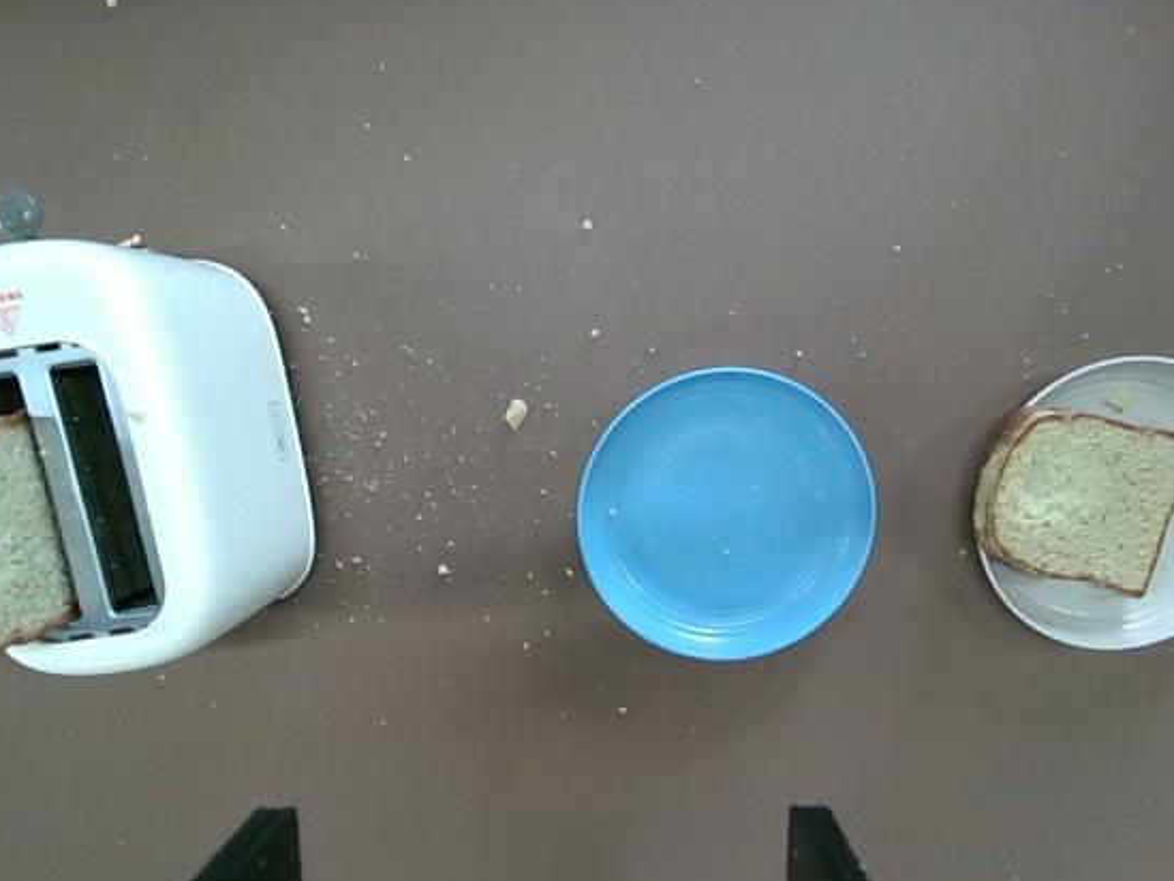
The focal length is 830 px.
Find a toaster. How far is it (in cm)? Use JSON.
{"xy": [137, 358], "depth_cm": 40.2}
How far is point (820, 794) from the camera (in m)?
0.608
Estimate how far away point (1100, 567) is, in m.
0.545
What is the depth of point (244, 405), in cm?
48.3
